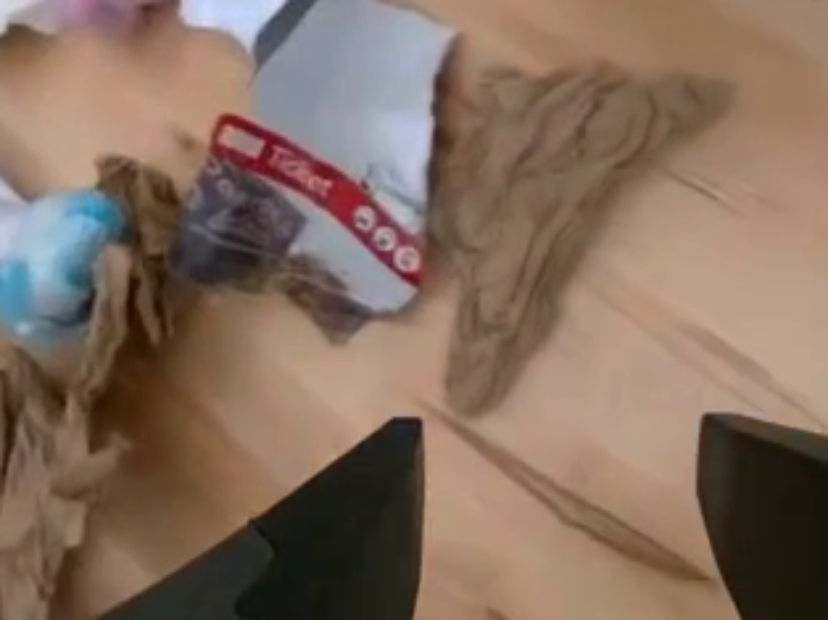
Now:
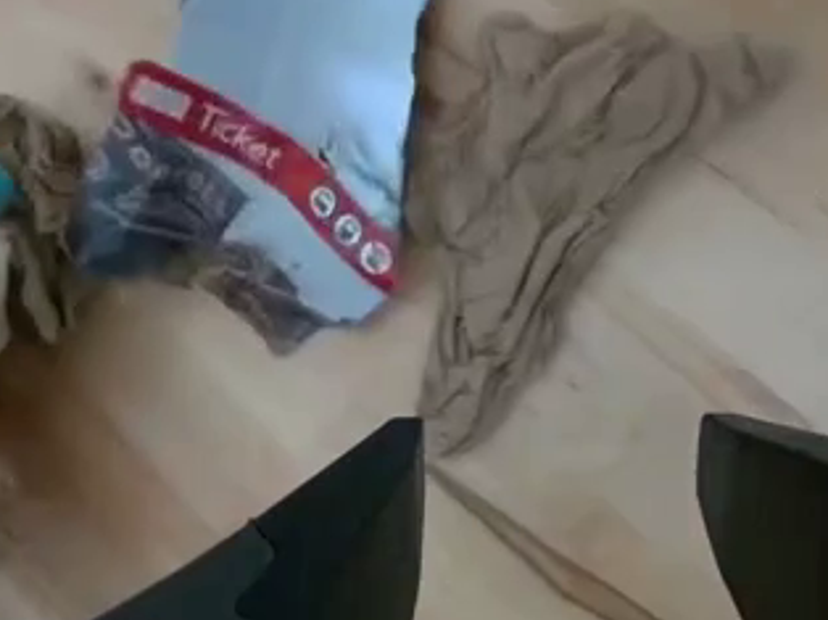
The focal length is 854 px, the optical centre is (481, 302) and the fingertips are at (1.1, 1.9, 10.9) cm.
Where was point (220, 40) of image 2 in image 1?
[283, 100]
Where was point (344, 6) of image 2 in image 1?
[375, 70]
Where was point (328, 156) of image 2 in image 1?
[368, 183]
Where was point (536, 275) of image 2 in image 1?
[532, 265]
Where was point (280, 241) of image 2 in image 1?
[333, 252]
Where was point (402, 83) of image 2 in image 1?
[423, 124]
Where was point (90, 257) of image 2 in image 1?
[188, 268]
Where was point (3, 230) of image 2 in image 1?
[125, 248]
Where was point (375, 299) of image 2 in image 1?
[408, 293]
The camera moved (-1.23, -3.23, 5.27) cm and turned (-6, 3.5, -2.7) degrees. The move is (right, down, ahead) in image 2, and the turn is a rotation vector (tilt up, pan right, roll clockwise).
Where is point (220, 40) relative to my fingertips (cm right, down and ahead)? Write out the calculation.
Same point in image 1: (283, 100)
Lens distortion: small
Without the rotation = (283, 100) rotated by (6, -3.5, 2.7) degrees = (232, -12)
Disparity in y = -12 - 40 = -52 px
Pixels from centre = -12 - 302 = -314 px
Depth = (focal length * move down - pixels from centre * move ahead) / disparity = (854 * (-3.23) - (-314) * 5.27) / (-52) = (-2758.42 - (-1654.78)) / (-52) = -1103.64 / (-52) = 21.2 cm
Right of the camera = (x - centre x) * depth / focal length = (220 - 481) * 21.2 / 854 = -6.5 cm
Down from the camera = (y - centre y) * depth / focal length = (40 - 302) * 21.2 / 854 = -6.5 cm
From the fingertips = (right, down, depth) - fingertips = (-6.5, -6.5, 21.2) - (1.1, 1.9, 10.9) = (-7.6, -8.4, 10.3) cm
Between the fingers? no
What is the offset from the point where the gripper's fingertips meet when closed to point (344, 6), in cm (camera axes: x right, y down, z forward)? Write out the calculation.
Same point in image 1: (375, 70)
Lens distortion: small
Without the rotation = (375, 70) rotated by (6, -3.5, 2.7) degrees = (331, -38)
Disparity in y = -38 - 6 = -44 px
Pixels from centre = -38 - 302 = -340 px
Depth = (focal length * move down - pixels from centre * move ahead) / disparity = (854 * (-3.23) - (-340) * 5.27) / (-44) = (-2758.42 - (-1791.8)) / (-44) = -966.62 / (-44) = 22.0 cm
Right of the camera = (x - centre x) * depth / focal length = (344 - 481) * 22.0 / 854 = -3.5 cm
Down from the camera = (y - centre y) * depth / focal length = (6 - 302) * 22.0 / 854 = -7.6 cm
From the fingertips = (right, down, depth) - fingertips = (-3.5, -7.6, 22.0) - (1.1, 1.9, 10.9) = (-4.6, -9.5, 11.1) cm
Between the fingers? no
